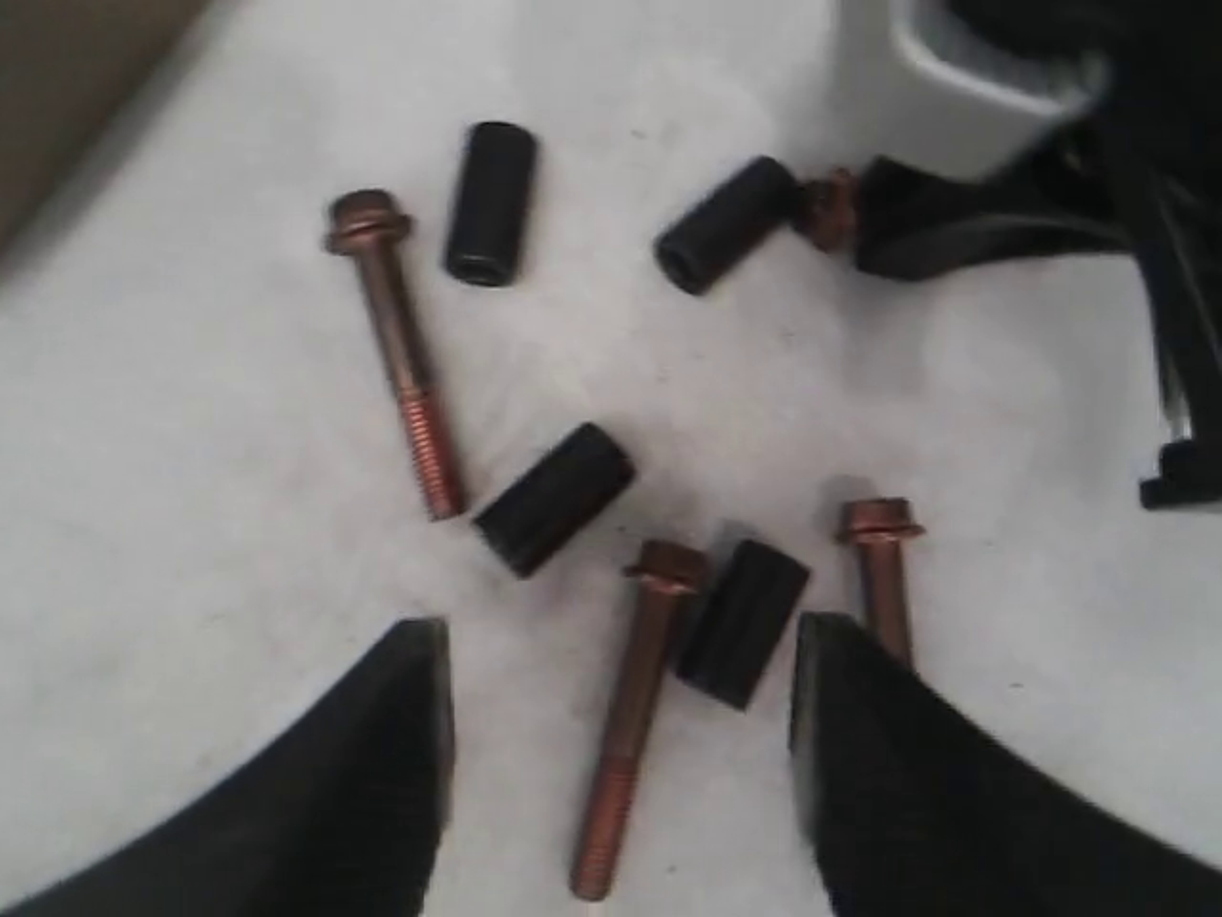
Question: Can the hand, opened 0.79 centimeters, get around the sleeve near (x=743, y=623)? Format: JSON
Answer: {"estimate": false}

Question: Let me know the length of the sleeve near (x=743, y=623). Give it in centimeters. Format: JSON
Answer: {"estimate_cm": 3.4}

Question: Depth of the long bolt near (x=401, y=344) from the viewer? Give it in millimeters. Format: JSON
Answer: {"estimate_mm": 205}

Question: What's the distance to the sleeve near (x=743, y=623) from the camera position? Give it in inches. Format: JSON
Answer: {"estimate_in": 7.9}

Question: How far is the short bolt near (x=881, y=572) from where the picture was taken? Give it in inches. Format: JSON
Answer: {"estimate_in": 8.4}

